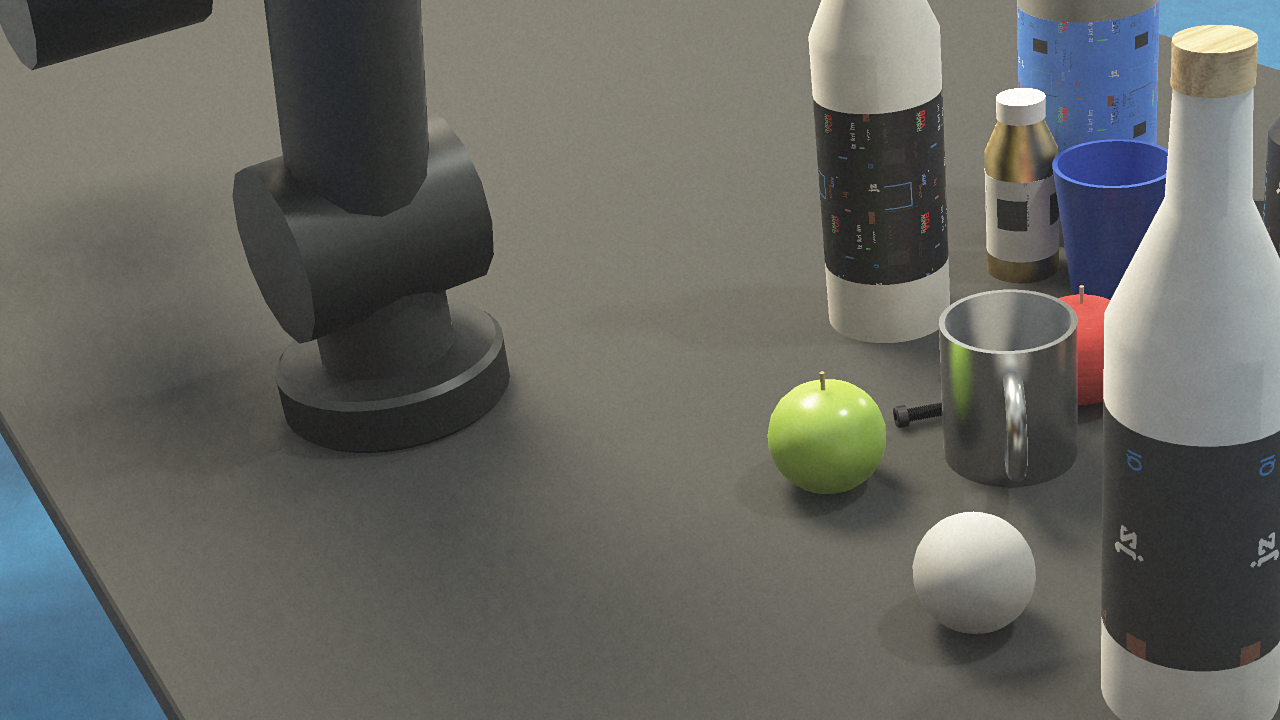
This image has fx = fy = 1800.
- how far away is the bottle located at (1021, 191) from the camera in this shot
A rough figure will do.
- 1.12 m
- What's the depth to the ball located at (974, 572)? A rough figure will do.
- 0.82 m
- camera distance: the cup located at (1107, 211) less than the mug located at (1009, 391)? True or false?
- False
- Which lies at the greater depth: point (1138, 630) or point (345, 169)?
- Point (345, 169)
